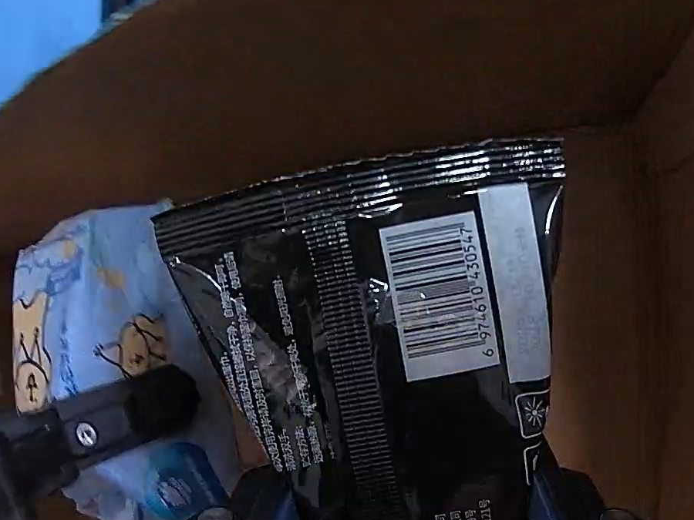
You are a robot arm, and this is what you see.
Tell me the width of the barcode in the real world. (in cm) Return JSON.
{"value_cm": 1.5}
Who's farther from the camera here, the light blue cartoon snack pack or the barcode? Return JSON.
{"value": "light blue cartoon snack pack"}
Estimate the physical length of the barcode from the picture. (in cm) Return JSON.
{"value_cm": 2.5}
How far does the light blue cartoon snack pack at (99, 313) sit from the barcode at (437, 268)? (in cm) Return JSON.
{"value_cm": 8.6}
